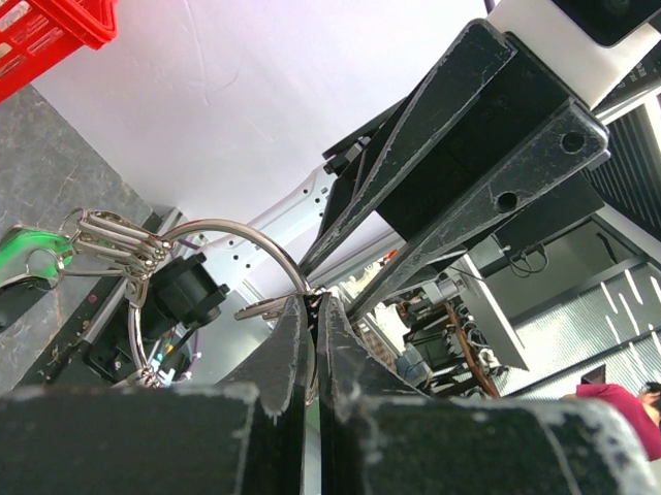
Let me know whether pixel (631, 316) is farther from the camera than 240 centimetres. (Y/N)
Y

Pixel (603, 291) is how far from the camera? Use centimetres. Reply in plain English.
Relative to the camera, pixel (603, 291) sits at a depth of 454.4 centimetres.

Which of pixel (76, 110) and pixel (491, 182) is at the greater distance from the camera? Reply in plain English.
When pixel (76, 110) and pixel (491, 182) are compared by camera distance, the farther is pixel (76, 110).

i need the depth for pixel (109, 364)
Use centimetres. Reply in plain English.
The distance between the lens and pixel (109, 364) is 51.2 centimetres.

